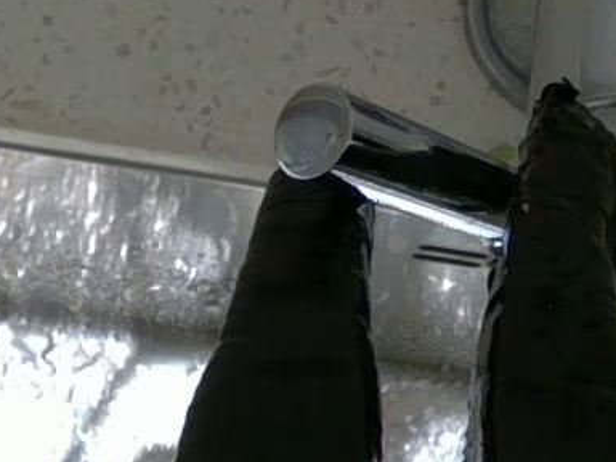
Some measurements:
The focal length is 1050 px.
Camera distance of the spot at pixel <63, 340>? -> 40 cm
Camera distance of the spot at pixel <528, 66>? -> 22 cm
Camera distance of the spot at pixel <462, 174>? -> 13 cm
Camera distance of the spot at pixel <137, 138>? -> 23 cm
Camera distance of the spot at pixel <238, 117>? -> 23 cm
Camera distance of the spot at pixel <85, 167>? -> 24 cm
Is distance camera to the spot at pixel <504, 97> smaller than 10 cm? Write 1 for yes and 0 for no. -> 0
